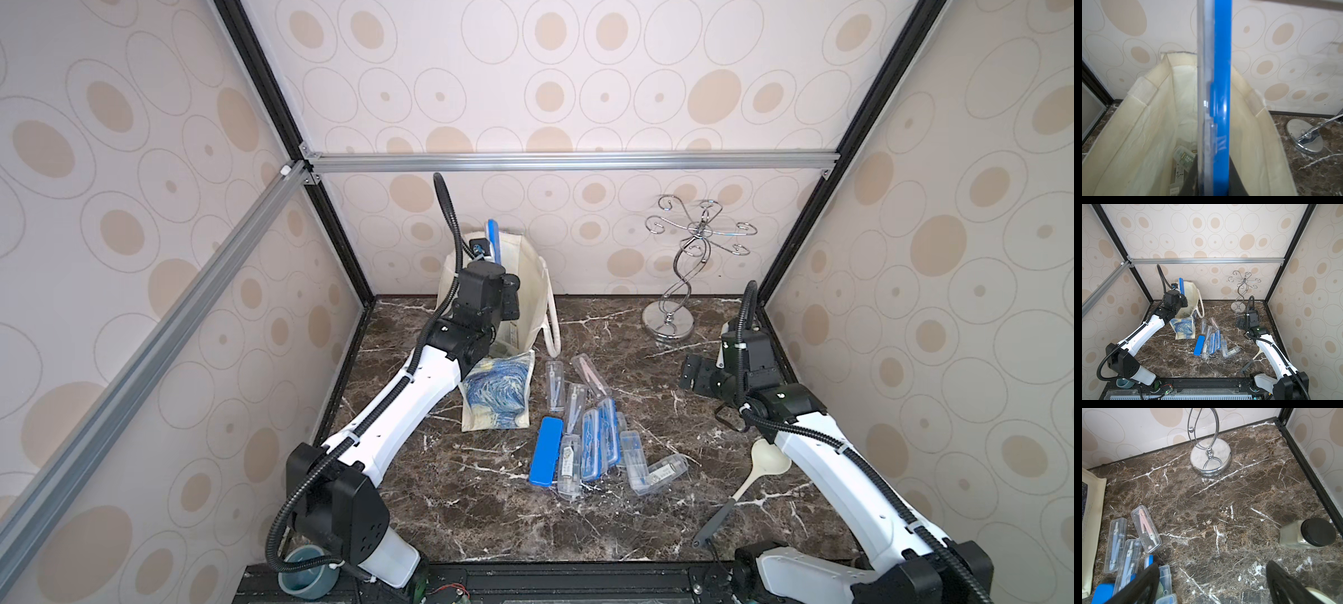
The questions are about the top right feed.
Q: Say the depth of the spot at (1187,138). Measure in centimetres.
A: About 40.9 cm.
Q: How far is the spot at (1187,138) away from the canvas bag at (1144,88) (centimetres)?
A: About 28.0 cm.
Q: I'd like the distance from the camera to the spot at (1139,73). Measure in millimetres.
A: About 421 mm.
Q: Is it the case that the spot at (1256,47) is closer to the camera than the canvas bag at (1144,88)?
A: No.
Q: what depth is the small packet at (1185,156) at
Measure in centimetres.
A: About 36.1 cm.
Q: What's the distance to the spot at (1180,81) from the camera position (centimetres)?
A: About 27.4 cm.
